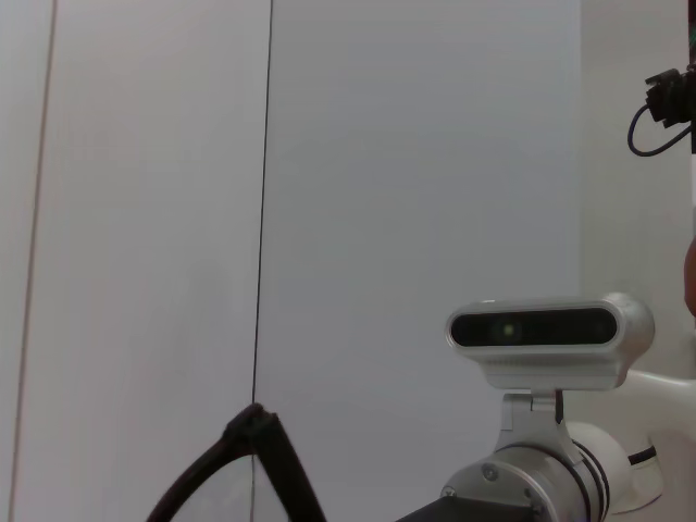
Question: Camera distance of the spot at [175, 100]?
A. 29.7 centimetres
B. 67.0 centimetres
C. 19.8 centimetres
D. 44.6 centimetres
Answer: B. 67.0 centimetres

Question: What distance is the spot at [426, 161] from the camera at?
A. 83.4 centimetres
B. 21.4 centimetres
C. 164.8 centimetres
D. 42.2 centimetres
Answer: A. 83.4 centimetres

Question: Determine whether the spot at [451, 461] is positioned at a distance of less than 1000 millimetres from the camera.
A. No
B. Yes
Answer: B. Yes

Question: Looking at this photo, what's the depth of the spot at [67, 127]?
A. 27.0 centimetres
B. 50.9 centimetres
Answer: B. 50.9 centimetres

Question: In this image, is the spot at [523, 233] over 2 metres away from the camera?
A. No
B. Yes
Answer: A. No

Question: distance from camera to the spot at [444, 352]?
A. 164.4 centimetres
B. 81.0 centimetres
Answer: B. 81.0 centimetres

